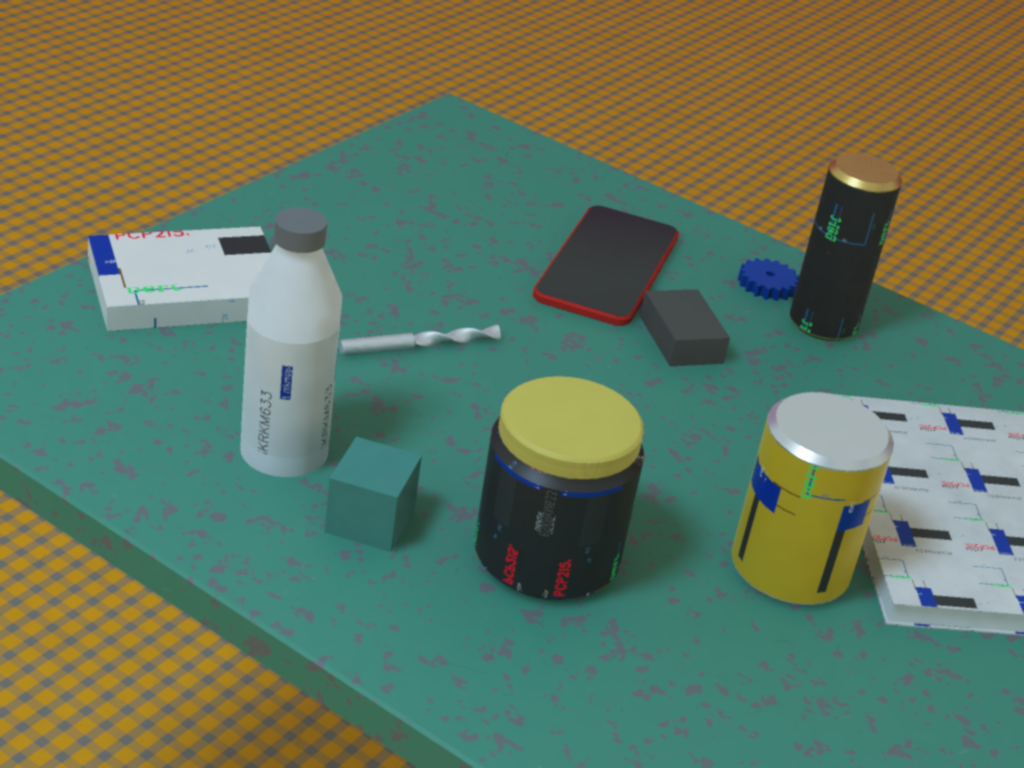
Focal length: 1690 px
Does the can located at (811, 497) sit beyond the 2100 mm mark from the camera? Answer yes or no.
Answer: No.
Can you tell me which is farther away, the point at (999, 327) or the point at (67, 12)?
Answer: The point at (67, 12).
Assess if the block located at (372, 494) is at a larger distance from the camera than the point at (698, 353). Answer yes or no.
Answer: No.
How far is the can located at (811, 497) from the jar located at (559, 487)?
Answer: 147 mm.
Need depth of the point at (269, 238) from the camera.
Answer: 1282 mm.
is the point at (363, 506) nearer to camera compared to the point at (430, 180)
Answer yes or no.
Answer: Yes.
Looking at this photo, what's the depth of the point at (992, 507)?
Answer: 1094 mm.
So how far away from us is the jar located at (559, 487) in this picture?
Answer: 936 mm.
